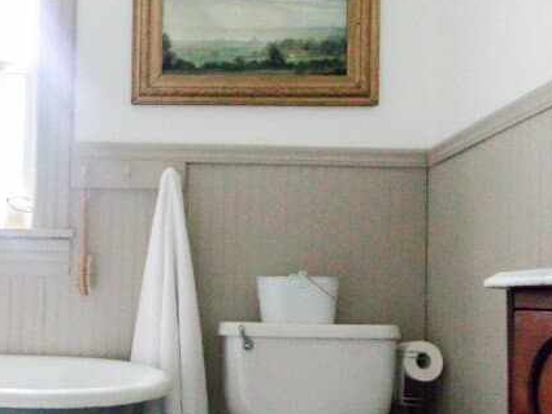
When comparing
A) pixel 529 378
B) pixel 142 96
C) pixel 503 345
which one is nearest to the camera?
pixel 529 378

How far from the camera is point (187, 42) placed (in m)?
2.02

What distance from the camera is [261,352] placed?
5.37ft

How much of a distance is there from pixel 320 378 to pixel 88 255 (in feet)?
2.61

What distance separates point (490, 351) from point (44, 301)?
1.27 metres

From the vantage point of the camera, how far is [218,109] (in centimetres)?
202

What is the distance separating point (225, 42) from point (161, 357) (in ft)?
3.47

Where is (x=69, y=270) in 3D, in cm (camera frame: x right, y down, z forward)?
(-67, 20, 181)

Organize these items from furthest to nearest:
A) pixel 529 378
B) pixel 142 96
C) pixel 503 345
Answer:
1. pixel 142 96
2. pixel 503 345
3. pixel 529 378

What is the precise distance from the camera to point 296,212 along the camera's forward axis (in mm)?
2007

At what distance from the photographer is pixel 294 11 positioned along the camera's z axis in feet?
6.93

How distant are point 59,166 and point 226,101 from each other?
59 centimetres

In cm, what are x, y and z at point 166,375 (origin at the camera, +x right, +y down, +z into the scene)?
(-27, 42, 142)

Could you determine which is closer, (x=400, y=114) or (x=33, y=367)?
(x=33, y=367)

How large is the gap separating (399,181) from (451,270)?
35 cm

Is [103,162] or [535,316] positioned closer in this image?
[535,316]

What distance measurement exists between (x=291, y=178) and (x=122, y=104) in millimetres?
606

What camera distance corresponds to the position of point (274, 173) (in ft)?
6.60

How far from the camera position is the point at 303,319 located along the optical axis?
177 centimetres

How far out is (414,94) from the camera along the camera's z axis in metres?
2.16

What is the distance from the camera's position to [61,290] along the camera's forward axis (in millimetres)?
1798

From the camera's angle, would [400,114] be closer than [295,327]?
No

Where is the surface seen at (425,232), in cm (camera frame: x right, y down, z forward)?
(45, 10, 210)
